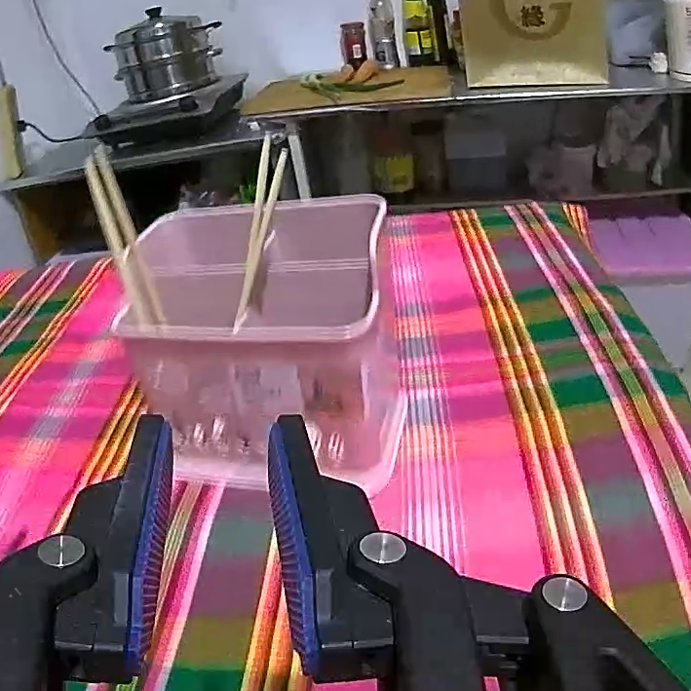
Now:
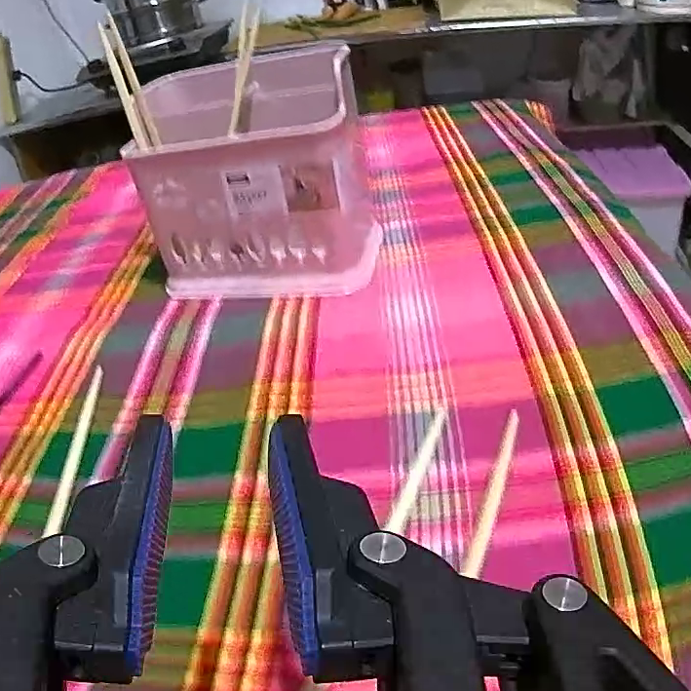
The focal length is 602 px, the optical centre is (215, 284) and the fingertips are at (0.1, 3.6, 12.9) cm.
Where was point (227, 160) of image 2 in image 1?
[237, 353]
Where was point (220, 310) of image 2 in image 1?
[223, 501]
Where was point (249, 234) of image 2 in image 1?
[259, 423]
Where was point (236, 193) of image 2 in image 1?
[245, 385]
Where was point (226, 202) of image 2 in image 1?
[234, 391]
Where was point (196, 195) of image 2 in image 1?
[200, 378]
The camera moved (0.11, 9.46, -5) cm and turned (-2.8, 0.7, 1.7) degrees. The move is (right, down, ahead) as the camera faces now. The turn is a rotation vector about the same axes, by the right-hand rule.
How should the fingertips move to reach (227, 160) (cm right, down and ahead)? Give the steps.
In image 1: (237, 353)
Lens distortion: small
With the camera's turn undone = (237, 353) rotated by (2.8, -0.7, -1.7) degrees = (231, 323)
Disparity in y = 323 - 160 = 163 px
Pixels from centre = 323 - 284 = 39 px
Depth = (focal length · move down - pixels from centre · move ahead) / disparity = (602 · 9.46 - 39 · (-5)) / 163 = (5694.92 - (-195)) / 163 = 5889.92 / 163 = 36.1 cm
Right of the camera ≈ 0.7 cm
Down from the camera ≈ -7.6 cm
From the fingertips = (right, down, depth) - fingertips = (0.7, -7.6, 36.1) - (0.1, 3.6, 12.9) = (0.6, -11.2, 23.2) cm
Is that point where the fingertips would close? no
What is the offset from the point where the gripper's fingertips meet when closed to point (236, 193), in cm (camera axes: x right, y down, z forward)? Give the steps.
In image 1: (245, 385)
Lens distortion: small
With the camera's turn undone = (245, 385) rotated by (2.8, -0.7, -1.7) degrees = (240, 354)
Disparity in y = 354 - 193 = 161 px
Pixels from centre = 354 - 284 = 70 px
Depth = (focal length · move down - pixels from centre · move ahead) / disparity = (602 · 9.46 - 70 · (-5)) / 161 = (5694.92 - (-350)) / 161 = 6044.92 / 161 = 37.5 cm
Right of the camera = (x - centre x) · depth / focal length = (236 - 215) · 37.5 / 602 = 1.3 cm
Down from the camera = (y - centre y) · depth / focal length = (193 - 284) · 37.5 / 602 = -5.7 cm
From the fingertips = (right, down, depth) - fingertips = (1.3, -5.7, 37.5) - (0.1, 3.6, 12.9) = (1.2, -9.3, 24.6) cm
Is that point where the fingertips would close? no
